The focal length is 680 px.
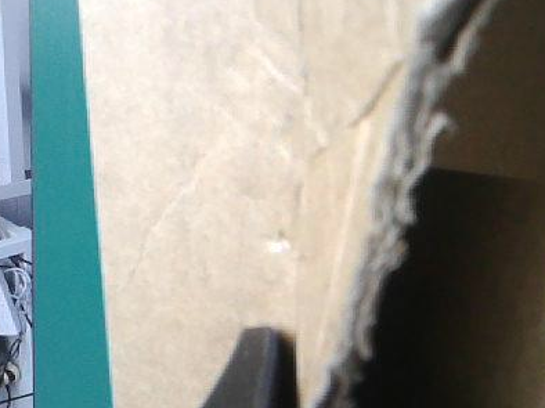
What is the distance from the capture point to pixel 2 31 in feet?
7.536

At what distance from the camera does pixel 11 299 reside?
2607mm

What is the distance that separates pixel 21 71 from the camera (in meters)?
2.411

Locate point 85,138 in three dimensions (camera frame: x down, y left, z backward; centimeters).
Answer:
(-4.6, 13.1, -48.1)

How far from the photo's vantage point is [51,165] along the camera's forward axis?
20.57 inches

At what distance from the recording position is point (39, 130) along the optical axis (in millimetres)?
526

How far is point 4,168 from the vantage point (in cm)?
250.5

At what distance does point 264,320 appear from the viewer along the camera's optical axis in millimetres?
107

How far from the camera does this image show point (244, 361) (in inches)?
4.02

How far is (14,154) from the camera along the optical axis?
2498 millimetres
